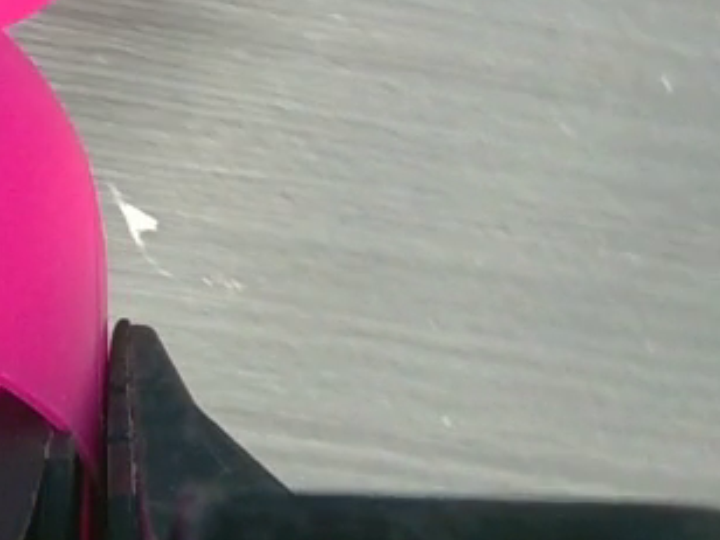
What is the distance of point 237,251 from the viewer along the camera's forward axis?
1.077 ft

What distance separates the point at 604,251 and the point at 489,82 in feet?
0.230

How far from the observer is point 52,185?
12.7 cm

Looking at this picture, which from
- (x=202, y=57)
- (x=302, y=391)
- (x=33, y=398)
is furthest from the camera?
(x=302, y=391)

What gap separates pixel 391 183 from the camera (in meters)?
0.329

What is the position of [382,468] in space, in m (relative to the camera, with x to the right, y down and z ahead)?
(0.006, 0.070, 0.372)

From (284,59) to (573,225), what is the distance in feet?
0.357

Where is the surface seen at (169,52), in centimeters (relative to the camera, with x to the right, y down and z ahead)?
(-5.7, -6.5, 29.8)

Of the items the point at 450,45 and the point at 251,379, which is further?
the point at 251,379

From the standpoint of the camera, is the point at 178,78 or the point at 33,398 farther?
the point at 178,78

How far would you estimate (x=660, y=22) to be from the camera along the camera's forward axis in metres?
0.325

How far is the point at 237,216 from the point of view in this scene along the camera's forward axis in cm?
32.3

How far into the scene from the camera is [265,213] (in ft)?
1.065

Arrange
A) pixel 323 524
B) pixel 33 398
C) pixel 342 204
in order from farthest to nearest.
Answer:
pixel 342 204 → pixel 33 398 → pixel 323 524

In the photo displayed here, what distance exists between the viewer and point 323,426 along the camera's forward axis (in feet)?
1.183

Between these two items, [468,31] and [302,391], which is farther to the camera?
[302,391]

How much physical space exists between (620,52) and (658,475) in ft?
0.506

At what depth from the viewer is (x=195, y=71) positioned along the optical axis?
30.2 centimetres

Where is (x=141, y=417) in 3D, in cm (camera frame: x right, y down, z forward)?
(-2.3, 1.5, 10.3)

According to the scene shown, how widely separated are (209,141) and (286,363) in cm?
8.3

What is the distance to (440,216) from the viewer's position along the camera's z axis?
337 millimetres

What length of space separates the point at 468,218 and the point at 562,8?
6.9 cm

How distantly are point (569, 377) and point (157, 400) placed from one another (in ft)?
0.908
